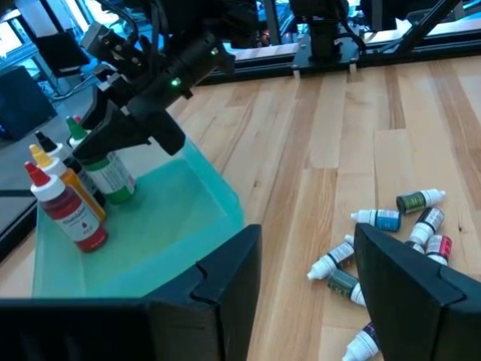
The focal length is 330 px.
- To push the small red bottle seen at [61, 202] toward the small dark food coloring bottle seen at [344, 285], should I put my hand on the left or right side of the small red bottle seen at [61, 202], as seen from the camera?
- Left
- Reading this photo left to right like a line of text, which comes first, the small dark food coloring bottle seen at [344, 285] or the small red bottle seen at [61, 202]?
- The small red bottle
